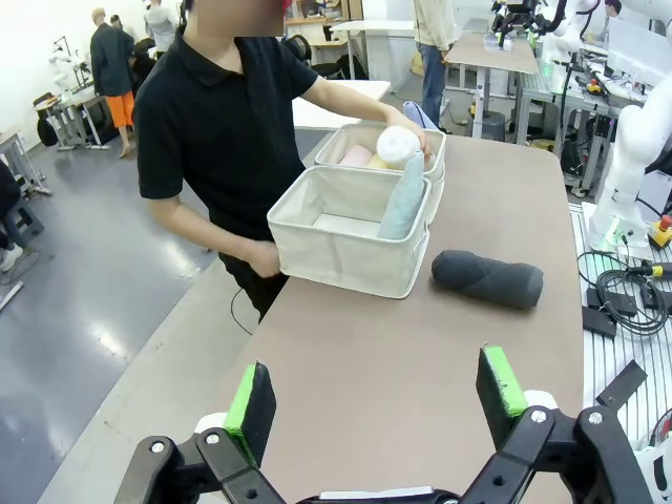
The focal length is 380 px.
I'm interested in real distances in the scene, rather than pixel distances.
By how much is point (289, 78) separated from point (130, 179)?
2.924 meters

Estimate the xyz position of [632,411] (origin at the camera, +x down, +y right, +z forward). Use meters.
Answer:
(0.331, 0.638, 0.581)

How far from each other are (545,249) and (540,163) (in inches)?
16.23

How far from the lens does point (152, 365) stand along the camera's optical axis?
1.674 meters

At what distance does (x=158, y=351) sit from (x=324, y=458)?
1.523 m

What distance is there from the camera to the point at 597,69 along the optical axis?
2.010 metres

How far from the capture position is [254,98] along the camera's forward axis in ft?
2.462

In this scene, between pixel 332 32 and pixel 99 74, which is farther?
pixel 332 32

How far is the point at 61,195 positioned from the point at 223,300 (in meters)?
2.651

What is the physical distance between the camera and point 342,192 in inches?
34.01

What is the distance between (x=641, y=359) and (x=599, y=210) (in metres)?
0.479

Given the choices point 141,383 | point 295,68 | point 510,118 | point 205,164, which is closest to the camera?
point 205,164

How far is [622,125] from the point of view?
0.786 metres

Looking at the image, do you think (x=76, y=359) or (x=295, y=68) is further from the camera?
(x=76, y=359)

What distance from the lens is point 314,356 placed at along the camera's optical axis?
0.639 m

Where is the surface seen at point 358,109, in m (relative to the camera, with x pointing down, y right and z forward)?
(-0.374, 0.064, 0.924)

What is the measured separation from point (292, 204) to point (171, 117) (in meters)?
0.310

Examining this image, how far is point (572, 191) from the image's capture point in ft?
7.853

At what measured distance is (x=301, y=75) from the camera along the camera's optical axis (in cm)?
86.9

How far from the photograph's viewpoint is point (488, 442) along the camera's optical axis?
19.26 inches

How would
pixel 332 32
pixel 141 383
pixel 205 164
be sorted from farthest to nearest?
pixel 332 32 → pixel 141 383 → pixel 205 164

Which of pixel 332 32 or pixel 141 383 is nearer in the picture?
pixel 141 383

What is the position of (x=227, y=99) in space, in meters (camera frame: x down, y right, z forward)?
(-0.321, -0.217, 0.714)
